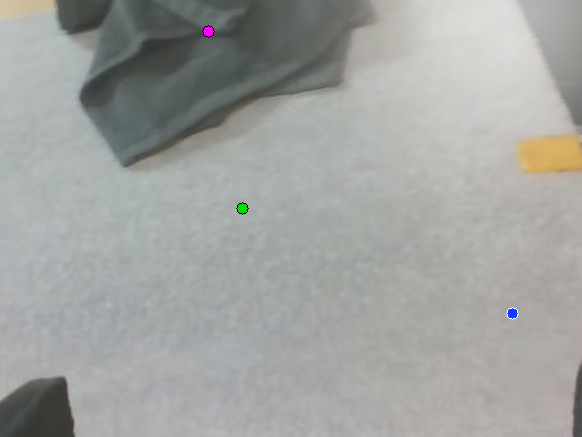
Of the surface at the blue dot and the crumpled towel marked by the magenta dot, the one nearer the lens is the surface at the blue dot.
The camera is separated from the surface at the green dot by 0.477 meters.
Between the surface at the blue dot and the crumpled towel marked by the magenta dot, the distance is 0.303 meters.
